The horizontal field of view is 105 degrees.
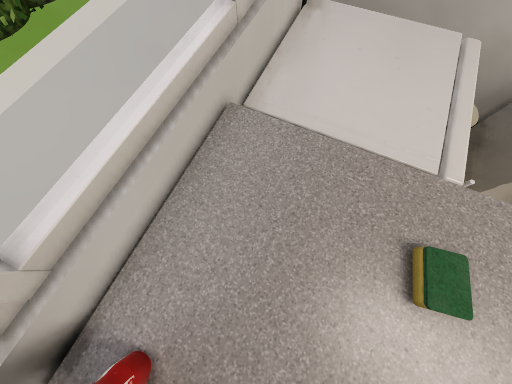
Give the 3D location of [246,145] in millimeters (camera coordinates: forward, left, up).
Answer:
(427, 21, 101)

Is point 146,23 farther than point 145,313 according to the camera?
Yes

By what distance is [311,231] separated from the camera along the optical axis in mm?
362

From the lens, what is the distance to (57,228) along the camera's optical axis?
0.246m

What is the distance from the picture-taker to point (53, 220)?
0.243 metres

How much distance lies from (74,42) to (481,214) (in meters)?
3.010

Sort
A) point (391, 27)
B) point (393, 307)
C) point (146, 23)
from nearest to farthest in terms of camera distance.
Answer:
point (393, 307) < point (391, 27) < point (146, 23)

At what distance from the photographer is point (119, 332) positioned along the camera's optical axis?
12.32 inches

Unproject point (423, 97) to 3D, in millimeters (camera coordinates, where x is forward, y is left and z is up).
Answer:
(540, -461, 260)

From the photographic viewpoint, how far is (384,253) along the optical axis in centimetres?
34.7

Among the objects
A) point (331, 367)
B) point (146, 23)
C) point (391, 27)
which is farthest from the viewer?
point (146, 23)

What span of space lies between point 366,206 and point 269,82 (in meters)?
0.431

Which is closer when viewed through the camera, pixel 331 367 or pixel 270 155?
pixel 331 367

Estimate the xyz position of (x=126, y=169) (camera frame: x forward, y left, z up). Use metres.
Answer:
(0.308, 0.203, 0.035)

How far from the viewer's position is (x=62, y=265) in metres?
0.263

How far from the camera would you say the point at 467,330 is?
30.6 cm

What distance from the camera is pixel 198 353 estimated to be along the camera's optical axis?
0.302 meters

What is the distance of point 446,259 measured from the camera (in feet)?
1.023

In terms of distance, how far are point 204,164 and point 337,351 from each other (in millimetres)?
398

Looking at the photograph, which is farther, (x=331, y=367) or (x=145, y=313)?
(x=145, y=313)

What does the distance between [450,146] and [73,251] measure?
2.615ft

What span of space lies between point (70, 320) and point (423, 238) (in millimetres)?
597

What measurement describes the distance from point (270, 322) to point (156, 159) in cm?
32.6
